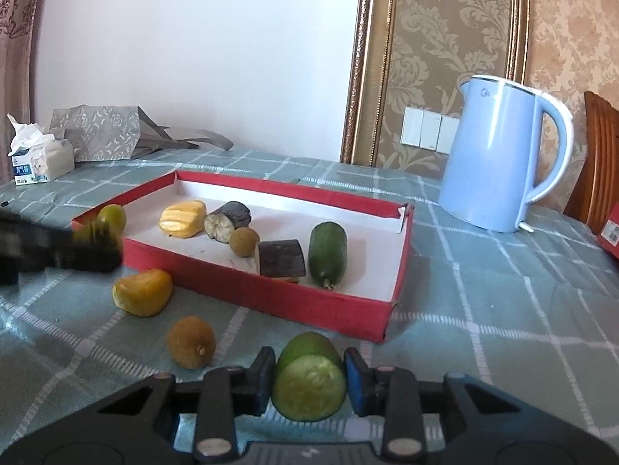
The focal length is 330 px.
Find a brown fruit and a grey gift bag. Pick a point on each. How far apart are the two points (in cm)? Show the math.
Brown fruit: at (190, 341), depth ≈ 17.2 cm
Grey gift bag: at (98, 130), depth ≈ 54.5 cm
Gap across the image ≈ 53.0 cm
Depth gap = 54.5 - 17.2 = 37.3 cm
Total distance = √(gap across the image² + depth gap²) = √(53.0² + 37.3²) = 64.8 cm
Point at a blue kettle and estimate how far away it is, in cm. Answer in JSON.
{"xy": [503, 156], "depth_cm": 38.7}
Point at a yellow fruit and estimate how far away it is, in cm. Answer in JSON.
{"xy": [142, 292], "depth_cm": 20.6}
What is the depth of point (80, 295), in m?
0.222
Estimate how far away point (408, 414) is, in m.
0.069
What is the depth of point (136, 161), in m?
0.568
